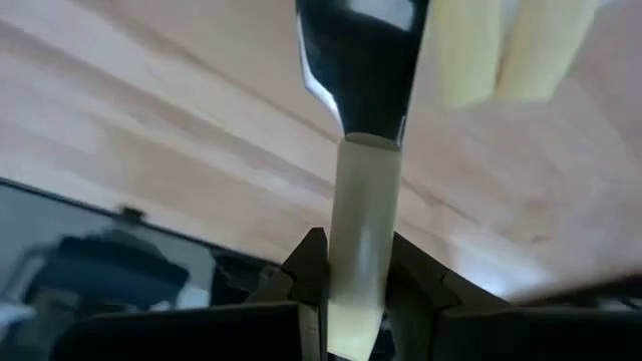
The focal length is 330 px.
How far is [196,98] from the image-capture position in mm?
208

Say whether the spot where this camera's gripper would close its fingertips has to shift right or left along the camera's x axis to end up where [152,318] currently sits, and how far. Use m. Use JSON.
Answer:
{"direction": "left", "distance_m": 0.029}

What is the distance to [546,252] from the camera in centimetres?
41.2

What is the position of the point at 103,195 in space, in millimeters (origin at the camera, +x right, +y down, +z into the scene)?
(-203, 10, 297)

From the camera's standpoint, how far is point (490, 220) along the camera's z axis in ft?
1.162

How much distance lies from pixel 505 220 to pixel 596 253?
167mm

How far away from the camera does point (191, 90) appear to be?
0.667ft

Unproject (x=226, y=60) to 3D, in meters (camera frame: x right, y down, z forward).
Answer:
(-0.056, -0.071, 0.186)

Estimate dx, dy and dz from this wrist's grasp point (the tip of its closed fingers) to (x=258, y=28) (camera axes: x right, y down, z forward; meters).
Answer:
(-0.045, -0.102, 0.062)

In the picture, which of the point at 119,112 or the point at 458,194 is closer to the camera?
the point at 119,112

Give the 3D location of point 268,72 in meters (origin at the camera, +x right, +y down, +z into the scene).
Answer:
(-0.033, -0.066, 0.193)

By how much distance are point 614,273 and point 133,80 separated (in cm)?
61.9

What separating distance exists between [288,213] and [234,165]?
95 millimetres

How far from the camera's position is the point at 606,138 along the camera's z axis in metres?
0.253

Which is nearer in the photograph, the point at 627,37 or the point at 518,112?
the point at 627,37

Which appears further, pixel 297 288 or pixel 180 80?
pixel 180 80

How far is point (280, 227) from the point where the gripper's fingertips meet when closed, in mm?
265

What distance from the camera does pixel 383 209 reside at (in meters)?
0.074

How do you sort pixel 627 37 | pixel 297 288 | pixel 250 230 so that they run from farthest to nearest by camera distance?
pixel 250 230 → pixel 627 37 → pixel 297 288

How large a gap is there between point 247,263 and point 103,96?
10.81 inches

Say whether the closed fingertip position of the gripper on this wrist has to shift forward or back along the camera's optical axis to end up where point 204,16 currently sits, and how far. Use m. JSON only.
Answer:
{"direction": "forward", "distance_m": 0.057}

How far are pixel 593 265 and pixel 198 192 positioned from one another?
513 millimetres

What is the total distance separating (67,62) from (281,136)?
0.133 meters

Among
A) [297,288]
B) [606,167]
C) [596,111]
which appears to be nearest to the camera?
[297,288]

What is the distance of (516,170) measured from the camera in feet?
0.941

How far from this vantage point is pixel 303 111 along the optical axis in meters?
0.220

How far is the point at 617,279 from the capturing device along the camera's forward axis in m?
0.472
